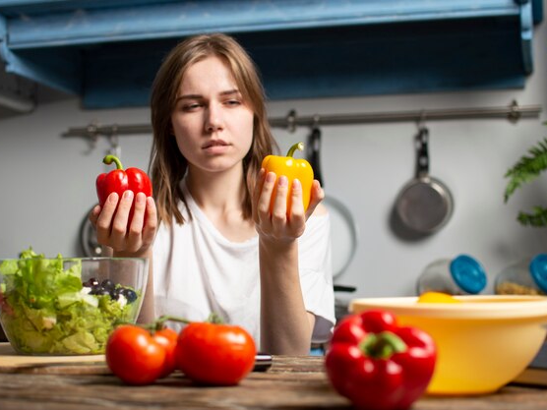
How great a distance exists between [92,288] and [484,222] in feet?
5.48

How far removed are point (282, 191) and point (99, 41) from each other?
1.37 m

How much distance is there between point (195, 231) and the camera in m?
1.79

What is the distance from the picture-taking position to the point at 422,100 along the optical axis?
2524mm

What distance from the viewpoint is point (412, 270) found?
98.3 inches

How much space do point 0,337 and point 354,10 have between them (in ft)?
4.62

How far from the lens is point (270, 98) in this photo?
8.66ft

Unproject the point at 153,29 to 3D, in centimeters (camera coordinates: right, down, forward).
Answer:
(-36, -53, 234)

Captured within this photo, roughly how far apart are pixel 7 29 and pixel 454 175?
1498 millimetres

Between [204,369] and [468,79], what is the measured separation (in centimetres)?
190

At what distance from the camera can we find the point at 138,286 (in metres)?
1.10

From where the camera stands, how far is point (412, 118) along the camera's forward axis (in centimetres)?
252

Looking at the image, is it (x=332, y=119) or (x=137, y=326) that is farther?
(x=332, y=119)

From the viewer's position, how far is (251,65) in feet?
5.74

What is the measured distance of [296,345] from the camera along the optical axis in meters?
1.51

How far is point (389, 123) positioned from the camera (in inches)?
100

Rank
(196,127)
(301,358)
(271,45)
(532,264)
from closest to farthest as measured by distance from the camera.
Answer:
(301,358)
(196,127)
(532,264)
(271,45)

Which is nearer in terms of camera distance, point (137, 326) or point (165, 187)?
point (137, 326)

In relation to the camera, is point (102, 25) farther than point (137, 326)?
Yes

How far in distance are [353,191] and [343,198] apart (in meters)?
0.04

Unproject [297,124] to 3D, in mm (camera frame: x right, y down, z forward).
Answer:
(81, -272, 2624)

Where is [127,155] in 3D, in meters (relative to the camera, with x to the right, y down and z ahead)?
(-0.52, -0.18, 2.79)

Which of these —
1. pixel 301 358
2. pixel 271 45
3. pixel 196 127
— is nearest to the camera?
pixel 301 358
